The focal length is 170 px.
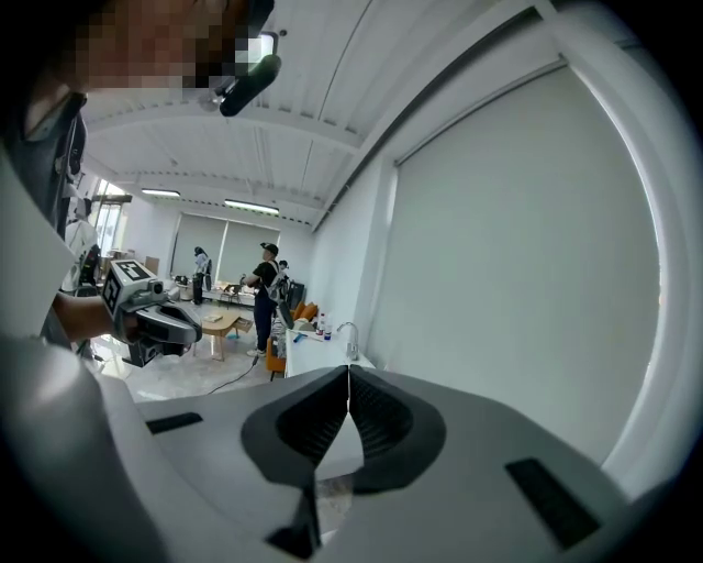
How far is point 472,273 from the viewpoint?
647 mm

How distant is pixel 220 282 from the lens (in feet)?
11.328

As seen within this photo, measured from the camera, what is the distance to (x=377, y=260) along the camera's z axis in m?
1.372

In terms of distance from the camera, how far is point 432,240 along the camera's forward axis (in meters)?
0.907

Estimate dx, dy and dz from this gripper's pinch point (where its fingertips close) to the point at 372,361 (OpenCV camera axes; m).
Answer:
(0.173, 0.574, 1.163)

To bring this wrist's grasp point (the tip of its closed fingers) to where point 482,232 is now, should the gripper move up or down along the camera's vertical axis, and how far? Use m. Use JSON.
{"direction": "up", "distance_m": 0.283}

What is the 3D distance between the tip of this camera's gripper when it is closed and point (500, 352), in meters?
0.702

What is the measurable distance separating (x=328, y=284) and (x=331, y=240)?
77.9 cm

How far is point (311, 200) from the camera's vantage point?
9.734ft

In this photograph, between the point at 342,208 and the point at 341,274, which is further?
the point at 342,208

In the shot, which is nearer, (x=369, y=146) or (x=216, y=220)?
(x=369, y=146)

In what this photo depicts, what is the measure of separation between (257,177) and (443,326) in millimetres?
3377

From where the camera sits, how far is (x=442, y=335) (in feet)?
2.457

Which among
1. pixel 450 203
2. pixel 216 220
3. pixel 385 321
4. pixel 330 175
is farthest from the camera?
pixel 216 220

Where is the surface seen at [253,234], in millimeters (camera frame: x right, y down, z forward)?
(-2450, -1213, 3657)

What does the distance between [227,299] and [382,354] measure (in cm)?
450.5

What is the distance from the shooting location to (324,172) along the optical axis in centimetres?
210.8

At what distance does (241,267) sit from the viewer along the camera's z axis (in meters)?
3.638

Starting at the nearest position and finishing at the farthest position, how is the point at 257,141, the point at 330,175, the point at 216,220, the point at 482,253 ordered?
the point at 482,253 < the point at 257,141 < the point at 330,175 < the point at 216,220

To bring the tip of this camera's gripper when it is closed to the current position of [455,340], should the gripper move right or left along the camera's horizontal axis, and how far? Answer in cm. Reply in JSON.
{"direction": "right", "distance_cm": 48.1}

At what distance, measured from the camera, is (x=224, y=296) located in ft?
12.602

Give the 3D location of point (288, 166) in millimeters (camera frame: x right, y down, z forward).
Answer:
(-937, -1715, 2043)

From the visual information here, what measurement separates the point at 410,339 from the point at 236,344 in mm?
2531

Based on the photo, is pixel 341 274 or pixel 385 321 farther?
pixel 341 274

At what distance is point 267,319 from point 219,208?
3.528m

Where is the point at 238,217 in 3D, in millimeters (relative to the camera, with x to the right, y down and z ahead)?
(-2759, -1622, 3419)

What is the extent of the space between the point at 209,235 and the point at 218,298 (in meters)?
1.673
